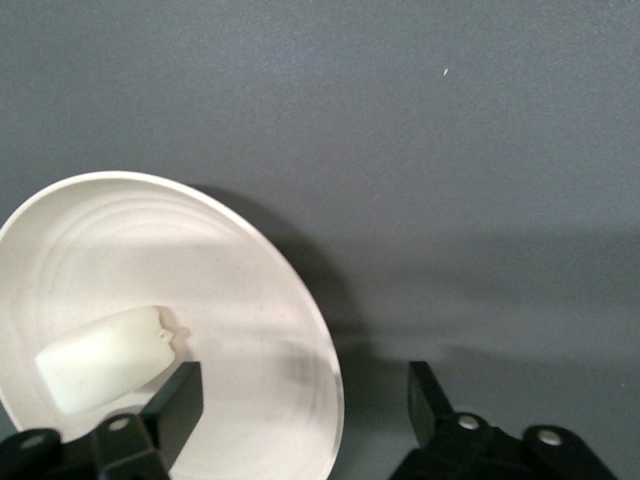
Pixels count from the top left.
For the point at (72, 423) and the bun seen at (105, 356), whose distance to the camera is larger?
the point at (72, 423)
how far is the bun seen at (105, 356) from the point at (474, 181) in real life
7.2 in
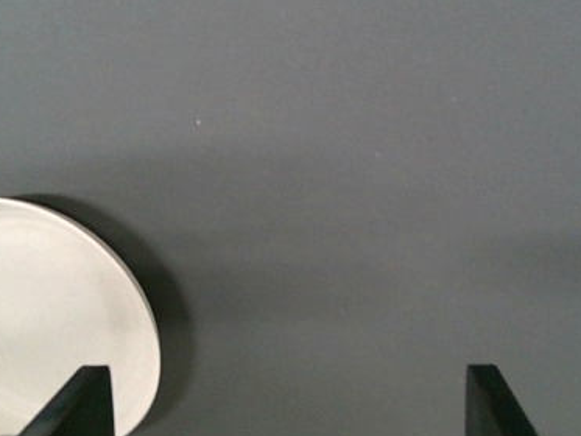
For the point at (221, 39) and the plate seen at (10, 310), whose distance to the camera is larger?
the plate seen at (10, 310)
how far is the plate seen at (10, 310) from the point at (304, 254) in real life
8.5 in
